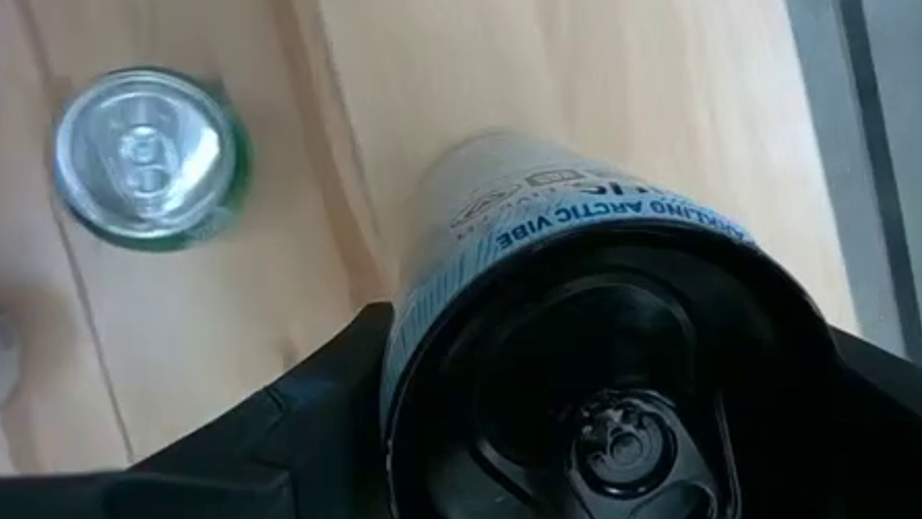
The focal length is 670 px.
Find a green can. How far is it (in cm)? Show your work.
Pixel: (149, 170)
Endpoints: (151, 69), (151, 251)
Span in the image = 251 − 69 = 182 px
Real span ≈ 6.2 cm
Depth = focal length × real span ÷ span in the image = 670 × 6.2 ÷ 182 = 22.8 cm
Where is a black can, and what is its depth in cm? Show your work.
Pixel: (610, 373)
Endpoints: (385, 367), (836, 367)
Span in the image = 836 − 385 = 451 px
Real span ≈ 5.6 cm
Depth = focal length × real span ÷ span in the image = 670 × 5.6 ÷ 451 = 8.3 cm
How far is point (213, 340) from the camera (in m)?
0.340
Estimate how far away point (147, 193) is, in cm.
22.3
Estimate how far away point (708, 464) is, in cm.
8.0
